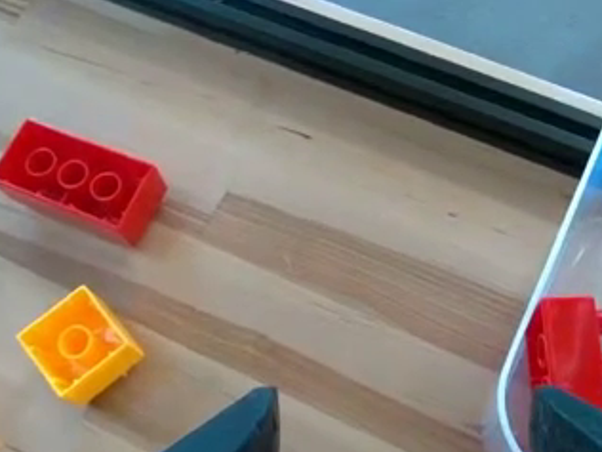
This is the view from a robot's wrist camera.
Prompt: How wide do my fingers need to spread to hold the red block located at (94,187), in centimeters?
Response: Probably around 3.4 centimeters.

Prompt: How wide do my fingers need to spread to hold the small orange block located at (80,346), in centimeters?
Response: Probably around 3.4 centimeters.

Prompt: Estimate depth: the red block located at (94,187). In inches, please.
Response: Its depth is about 10.1 inches.

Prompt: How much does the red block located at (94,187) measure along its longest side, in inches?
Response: Around 2.6 inches, longest side.

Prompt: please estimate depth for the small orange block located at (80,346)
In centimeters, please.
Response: 23.8 centimeters.

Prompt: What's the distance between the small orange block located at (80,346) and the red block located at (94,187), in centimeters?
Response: 6.7 centimeters or so.

